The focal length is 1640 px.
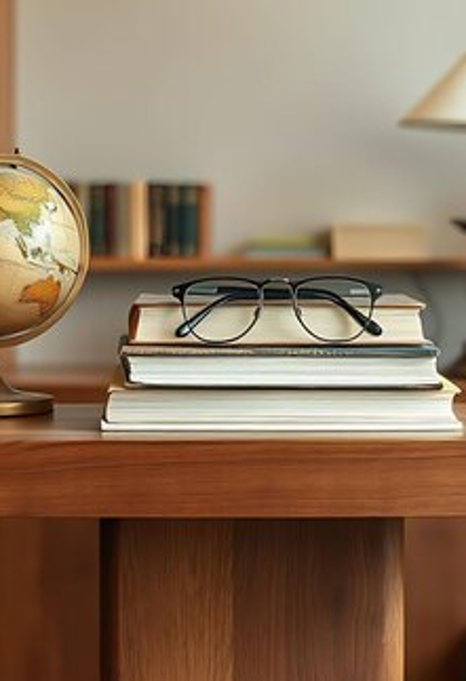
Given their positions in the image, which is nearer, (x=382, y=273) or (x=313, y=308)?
(x=313, y=308)

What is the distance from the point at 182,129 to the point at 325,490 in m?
2.32

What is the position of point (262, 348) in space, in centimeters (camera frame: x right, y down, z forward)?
(3, 1, 152)

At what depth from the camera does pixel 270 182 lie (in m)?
3.68

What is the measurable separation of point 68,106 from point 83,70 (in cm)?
9

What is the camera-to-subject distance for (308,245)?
141 inches

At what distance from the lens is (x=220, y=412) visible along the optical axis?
4.99 feet

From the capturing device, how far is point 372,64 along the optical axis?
12.0ft

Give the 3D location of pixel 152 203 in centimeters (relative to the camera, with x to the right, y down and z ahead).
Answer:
(-17, -30, 355)

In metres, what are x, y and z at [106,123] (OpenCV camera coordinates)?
(-0.29, -0.49, 3.71)

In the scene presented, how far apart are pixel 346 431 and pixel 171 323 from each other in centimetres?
20

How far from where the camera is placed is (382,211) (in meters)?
3.66

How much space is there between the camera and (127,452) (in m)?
1.46

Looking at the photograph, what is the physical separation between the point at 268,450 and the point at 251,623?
28cm

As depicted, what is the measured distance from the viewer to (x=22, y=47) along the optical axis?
146 inches

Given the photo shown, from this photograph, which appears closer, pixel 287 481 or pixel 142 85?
pixel 287 481

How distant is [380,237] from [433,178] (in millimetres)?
224

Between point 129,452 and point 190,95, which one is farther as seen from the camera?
point 190,95

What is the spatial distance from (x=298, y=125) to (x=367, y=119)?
0.51 ft

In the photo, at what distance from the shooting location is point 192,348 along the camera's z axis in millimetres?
1520

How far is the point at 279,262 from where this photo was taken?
139 inches
